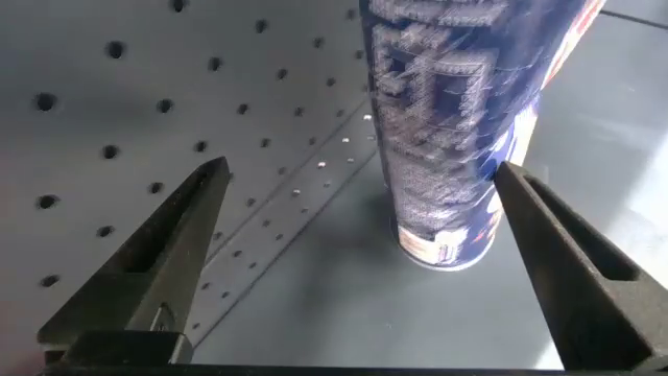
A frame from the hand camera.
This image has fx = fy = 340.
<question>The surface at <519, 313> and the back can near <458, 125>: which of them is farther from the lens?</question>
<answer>surface at <519, 313></answer>
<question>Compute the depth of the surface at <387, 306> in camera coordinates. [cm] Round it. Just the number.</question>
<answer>21</answer>
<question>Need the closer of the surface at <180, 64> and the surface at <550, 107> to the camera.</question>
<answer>surface at <180, 64></answer>
